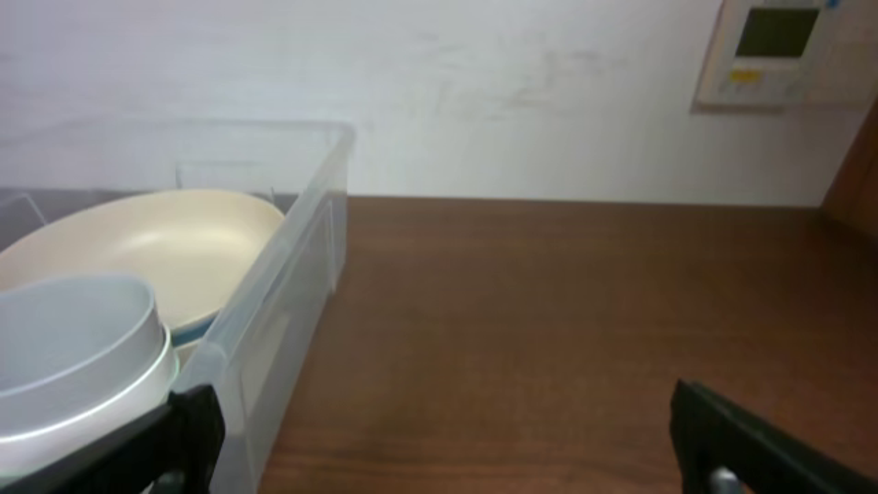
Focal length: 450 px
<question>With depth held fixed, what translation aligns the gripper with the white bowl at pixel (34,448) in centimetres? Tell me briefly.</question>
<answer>Roughly 14.5 cm left and 6.2 cm down.</answer>
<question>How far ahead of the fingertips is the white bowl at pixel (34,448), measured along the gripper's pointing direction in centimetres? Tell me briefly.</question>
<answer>4.2 cm forward.</answer>
